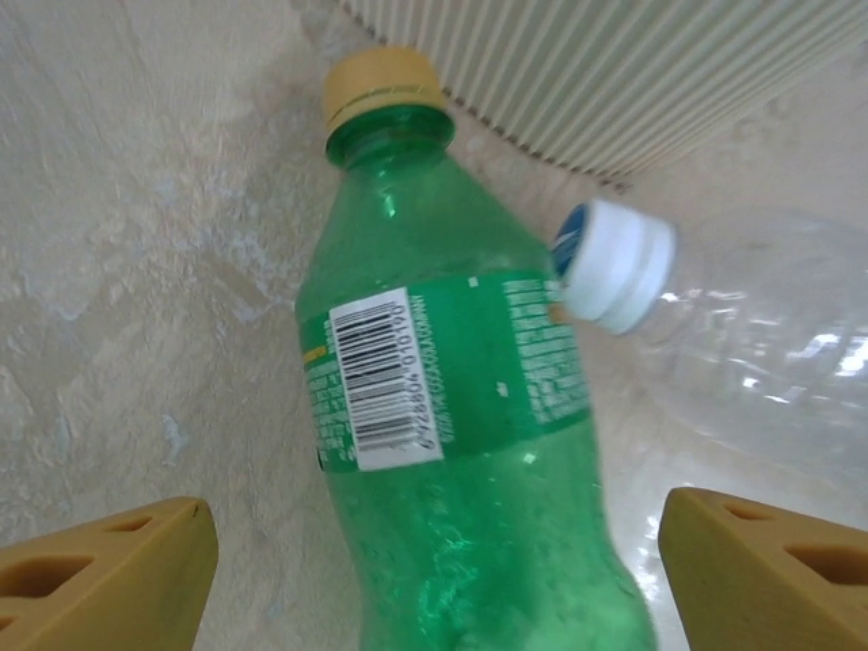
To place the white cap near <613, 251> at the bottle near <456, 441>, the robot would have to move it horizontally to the left in the image.
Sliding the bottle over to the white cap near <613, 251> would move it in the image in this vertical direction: up.
